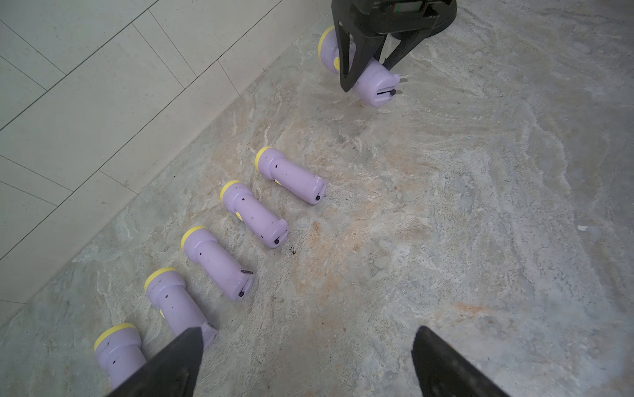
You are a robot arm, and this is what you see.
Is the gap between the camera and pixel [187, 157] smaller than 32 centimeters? no
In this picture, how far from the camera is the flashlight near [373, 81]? about 25.5 centimeters
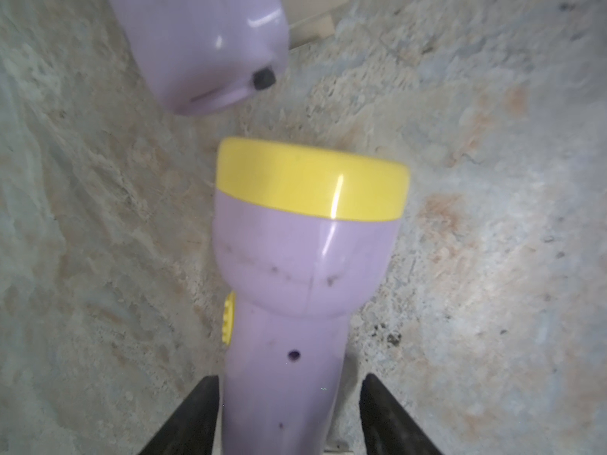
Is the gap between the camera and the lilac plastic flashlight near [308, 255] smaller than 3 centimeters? no
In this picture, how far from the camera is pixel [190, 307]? about 10.1 centimeters
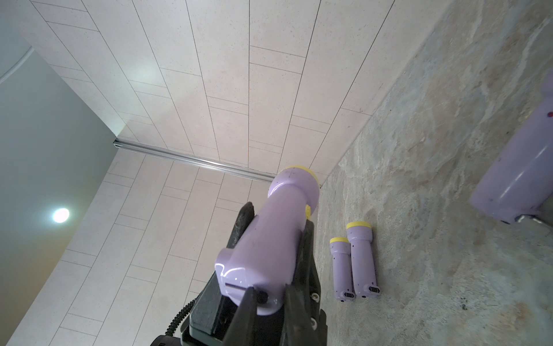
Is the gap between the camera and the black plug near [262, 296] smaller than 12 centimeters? yes
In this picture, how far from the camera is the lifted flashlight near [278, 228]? about 12.2 centimeters
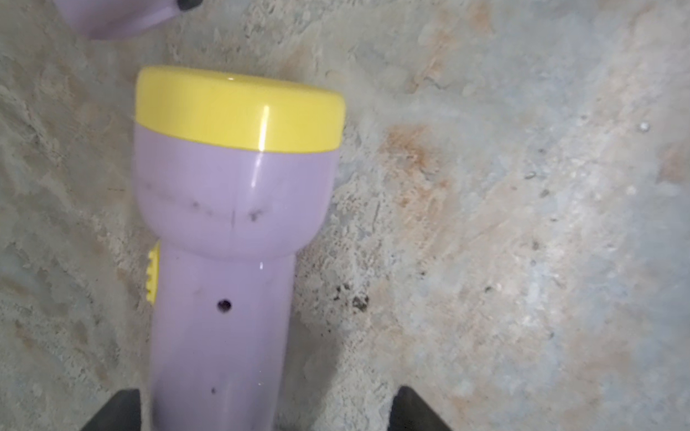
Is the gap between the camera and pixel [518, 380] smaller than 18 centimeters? yes
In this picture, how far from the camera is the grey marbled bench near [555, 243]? about 11.4 centimeters
